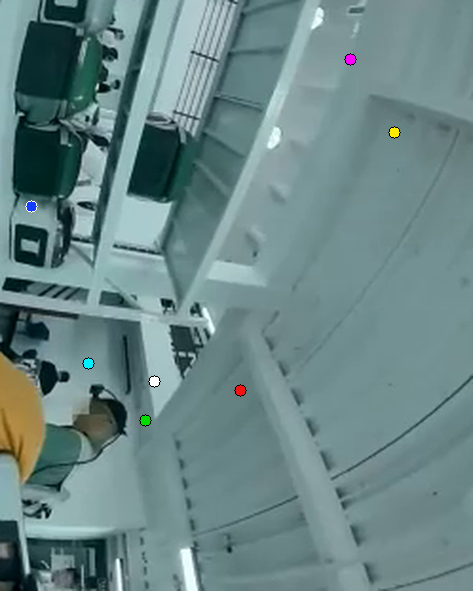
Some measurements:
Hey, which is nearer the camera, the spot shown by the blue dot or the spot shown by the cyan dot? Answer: The spot shown by the blue dot
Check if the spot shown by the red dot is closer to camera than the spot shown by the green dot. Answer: Yep
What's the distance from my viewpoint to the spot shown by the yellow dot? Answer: Approx. 5.1 feet
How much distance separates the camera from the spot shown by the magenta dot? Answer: Approx. 4.4 feet
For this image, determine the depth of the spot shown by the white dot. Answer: Approx. 12.9 feet
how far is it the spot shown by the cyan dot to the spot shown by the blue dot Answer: Approx. 14.5 feet
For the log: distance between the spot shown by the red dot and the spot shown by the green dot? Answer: Approx. 7.4 feet
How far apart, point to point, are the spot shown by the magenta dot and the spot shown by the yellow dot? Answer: Approx. 1.6 feet
